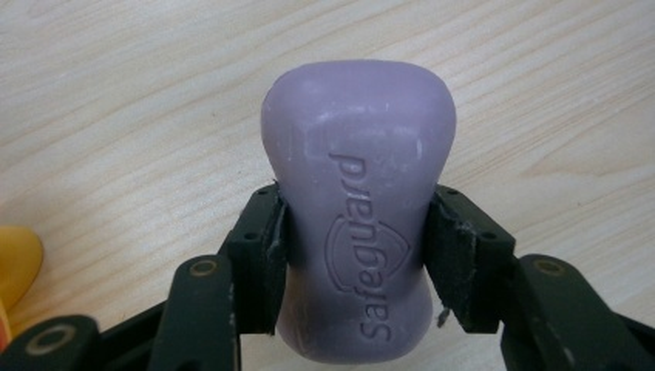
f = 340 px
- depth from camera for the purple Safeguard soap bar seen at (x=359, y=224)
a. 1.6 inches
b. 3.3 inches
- b. 3.3 inches
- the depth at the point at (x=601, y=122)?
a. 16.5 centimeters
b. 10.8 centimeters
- a. 16.5 centimeters
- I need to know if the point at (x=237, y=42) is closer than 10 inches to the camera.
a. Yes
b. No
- a. Yes
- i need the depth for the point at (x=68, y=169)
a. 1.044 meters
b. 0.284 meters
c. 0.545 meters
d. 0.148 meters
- d. 0.148 meters
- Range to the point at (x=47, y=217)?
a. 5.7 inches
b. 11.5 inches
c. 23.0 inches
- a. 5.7 inches
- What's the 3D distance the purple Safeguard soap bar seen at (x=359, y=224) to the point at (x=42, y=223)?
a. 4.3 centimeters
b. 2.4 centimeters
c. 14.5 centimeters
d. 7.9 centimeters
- c. 14.5 centimeters
